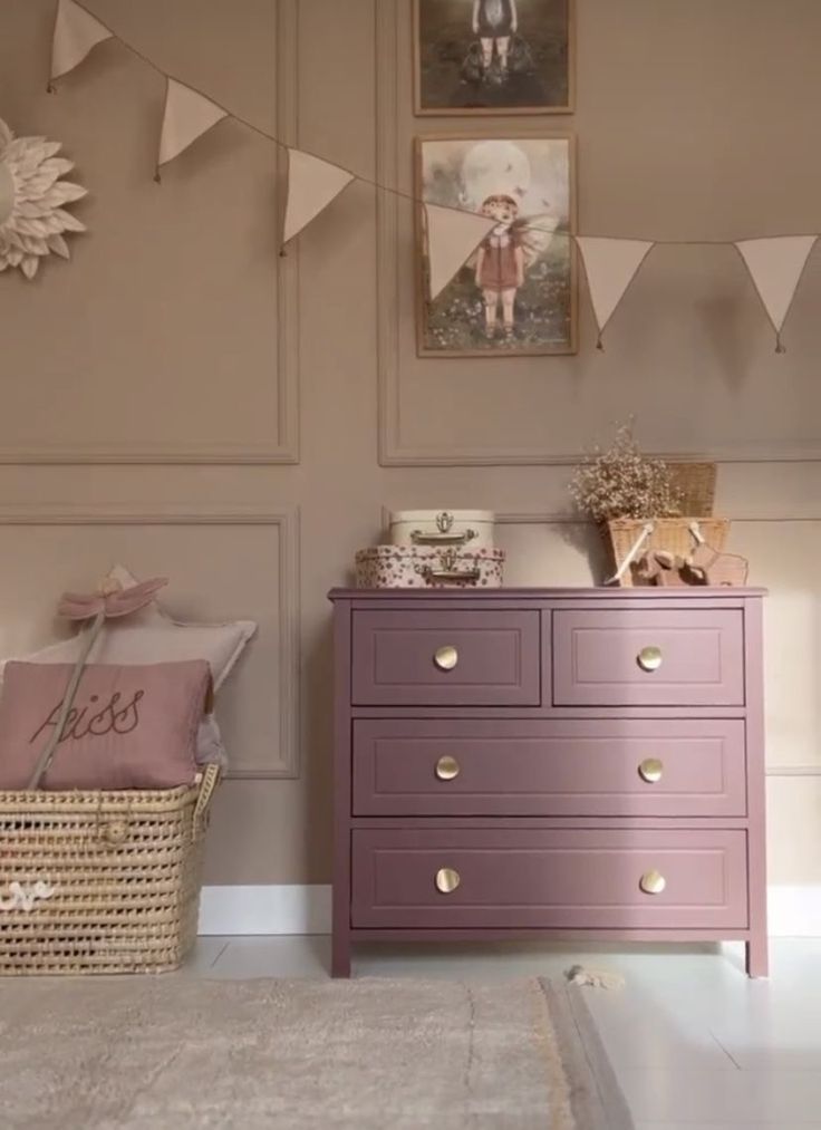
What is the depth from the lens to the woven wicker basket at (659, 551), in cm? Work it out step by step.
Edge pixels: (610, 544), (723, 544)
Real size across the view: about 26.5 cm
Size in pixels = 723 - 610 = 113 px
Focal length: about 1230 px
Depth = focal length * real size / size in pixels = 1230 * 26.5 / 113 = 288.5 cm
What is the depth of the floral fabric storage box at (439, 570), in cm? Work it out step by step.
Edge pixels: (354, 566), (503, 569)
Real size across the view: about 33.5 cm
Size in pixels = sqrt((503 - 354)^2 + (569 - 566)^2) = 149 px
Depth = focal length * real size / size in pixels = 1230 * 33.5 / 149 = 276.5 cm
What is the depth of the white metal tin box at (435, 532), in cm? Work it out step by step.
Edge pixels: (388, 529), (493, 529)
Real size across the view: about 24.6 cm
Size in pixels = 493 - 388 = 105 px
Depth = focal length * real size / size in pixels = 1230 * 24.6 / 105 = 288.2 cm
